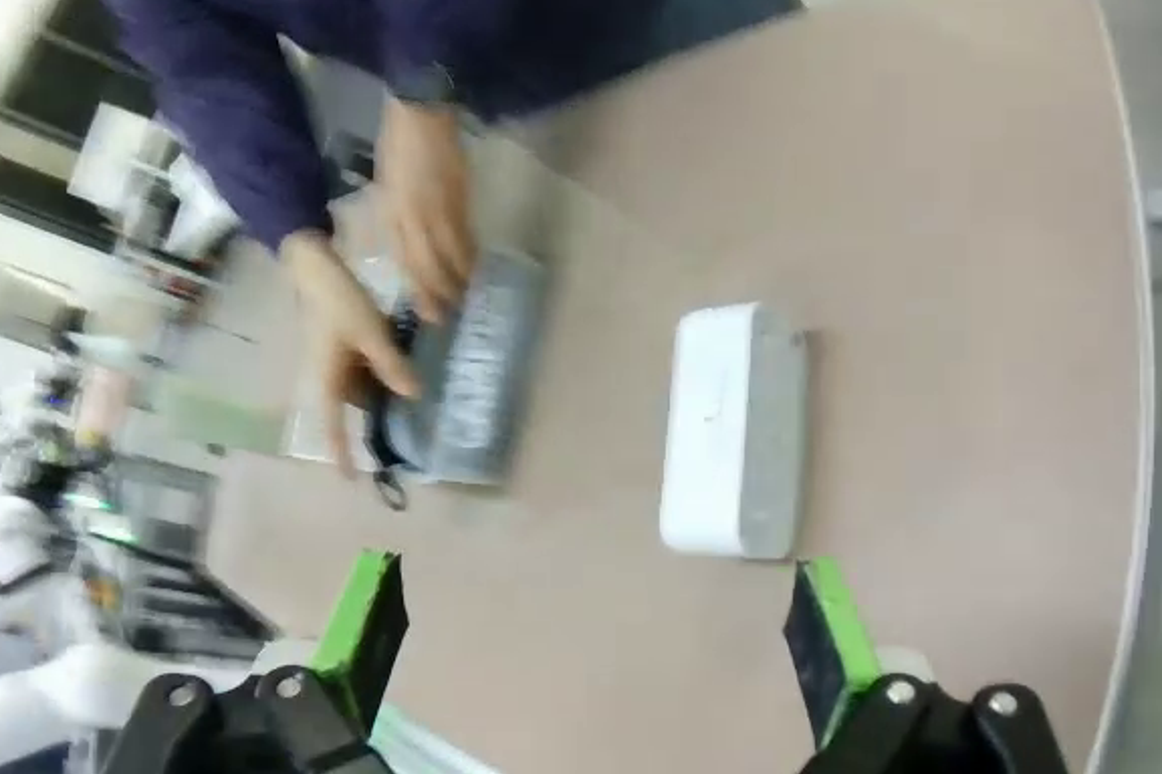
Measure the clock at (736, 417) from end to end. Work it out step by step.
Physical span ≈ 13.6 cm
Edges: (727, 557), (745, 302)
Apparent span = sqrt((745 - 727)^2 + (557 - 302)^2) = 256 px
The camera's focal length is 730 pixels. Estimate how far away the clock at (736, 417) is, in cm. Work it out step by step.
Distance from the camera = focal length * physical span / apparent span = 730 * 13.6 / 256 = 38.8 cm
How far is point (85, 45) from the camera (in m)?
4.30
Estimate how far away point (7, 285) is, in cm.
423.7
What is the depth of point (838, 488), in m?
0.38
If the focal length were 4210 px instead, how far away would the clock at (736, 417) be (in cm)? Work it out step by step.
Distance from the camera = focal length * physical span / apparent span = 4210 * 13.6 / 256 = 223.7 cm
